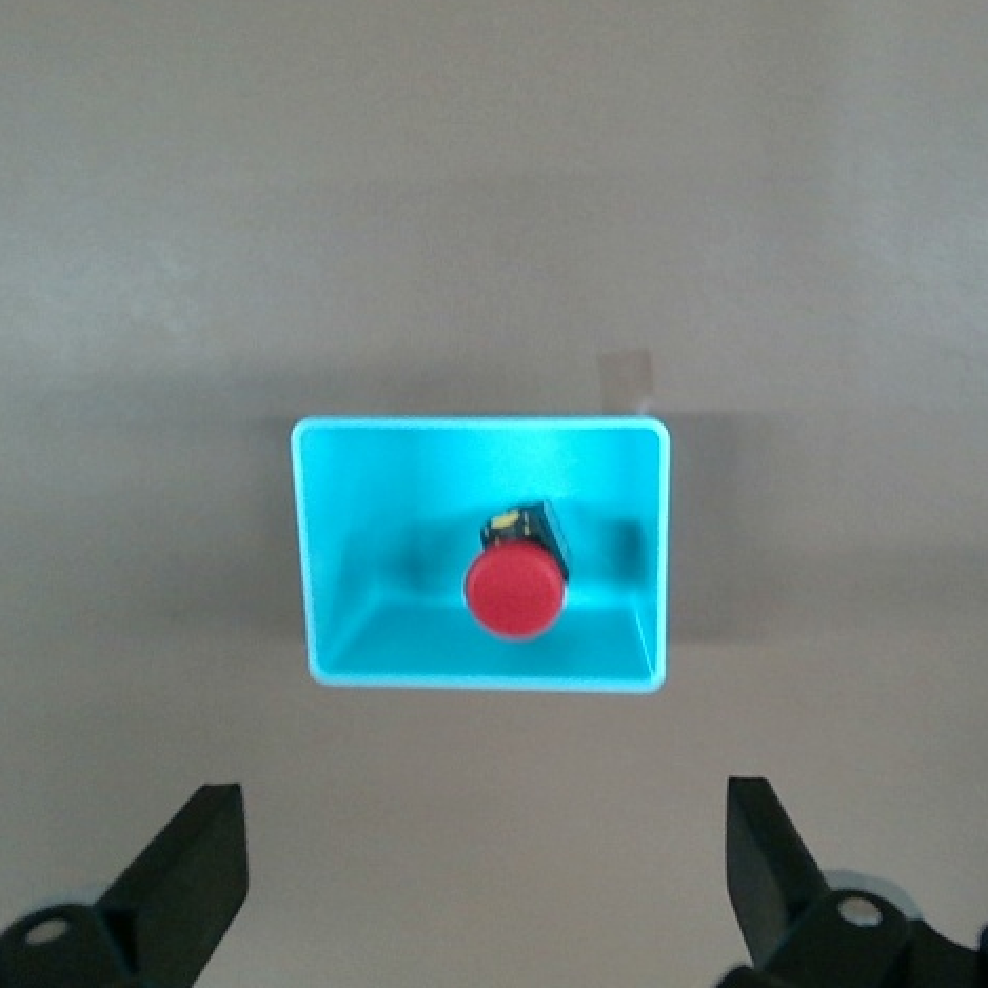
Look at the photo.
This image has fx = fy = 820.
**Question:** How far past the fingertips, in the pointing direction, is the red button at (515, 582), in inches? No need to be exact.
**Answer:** ~6in.

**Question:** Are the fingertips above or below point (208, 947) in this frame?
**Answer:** Above.

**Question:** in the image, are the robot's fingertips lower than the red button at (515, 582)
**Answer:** Yes.

